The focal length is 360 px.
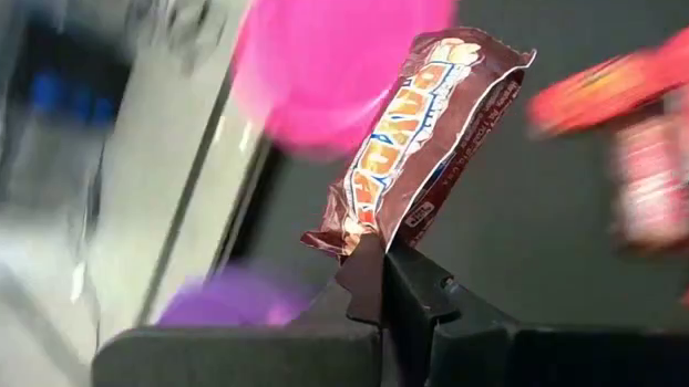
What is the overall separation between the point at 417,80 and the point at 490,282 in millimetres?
204

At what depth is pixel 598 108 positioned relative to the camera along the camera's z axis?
0.792 feet

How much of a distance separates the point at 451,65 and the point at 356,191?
0.05 m

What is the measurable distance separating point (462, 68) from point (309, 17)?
0.731ft

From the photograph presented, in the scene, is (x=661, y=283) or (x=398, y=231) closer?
(x=398, y=231)

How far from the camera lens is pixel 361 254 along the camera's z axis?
88mm

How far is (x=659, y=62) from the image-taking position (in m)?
0.23

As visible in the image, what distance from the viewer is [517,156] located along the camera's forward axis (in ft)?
0.89

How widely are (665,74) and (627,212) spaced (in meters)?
0.09

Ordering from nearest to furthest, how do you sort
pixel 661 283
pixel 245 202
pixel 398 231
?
pixel 398 231 → pixel 661 283 → pixel 245 202

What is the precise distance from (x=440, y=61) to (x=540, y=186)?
195 millimetres

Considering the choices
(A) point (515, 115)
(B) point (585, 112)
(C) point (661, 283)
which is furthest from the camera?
(A) point (515, 115)

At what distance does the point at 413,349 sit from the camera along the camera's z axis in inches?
2.80

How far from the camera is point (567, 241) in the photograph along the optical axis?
0.25 meters

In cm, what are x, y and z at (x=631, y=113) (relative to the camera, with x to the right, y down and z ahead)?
(19.5, -5.5, 23.9)

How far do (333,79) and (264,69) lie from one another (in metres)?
0.06

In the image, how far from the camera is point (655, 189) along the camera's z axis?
21.9 cm

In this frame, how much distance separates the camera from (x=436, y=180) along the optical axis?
10.1 cm

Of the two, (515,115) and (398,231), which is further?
(515,115)

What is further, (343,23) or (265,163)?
(265,163)

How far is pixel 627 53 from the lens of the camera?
24.8 cm

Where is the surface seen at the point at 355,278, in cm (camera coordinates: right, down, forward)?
(0.2, 1.8, 7.5)

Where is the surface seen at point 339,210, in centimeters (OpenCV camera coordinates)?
(-0.2, 0.6, 11.6)
